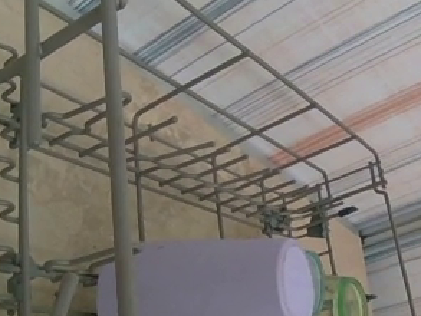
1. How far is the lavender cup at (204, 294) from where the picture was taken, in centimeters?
35.0 centimeters
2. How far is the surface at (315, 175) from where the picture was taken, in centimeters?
86.8 centimeters
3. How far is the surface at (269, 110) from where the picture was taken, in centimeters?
74.3 centimeters
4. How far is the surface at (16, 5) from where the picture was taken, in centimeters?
51.9 centimeters
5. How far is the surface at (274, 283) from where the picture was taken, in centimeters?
33.7 centimeters
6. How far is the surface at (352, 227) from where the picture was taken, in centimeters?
98.4 centimeters
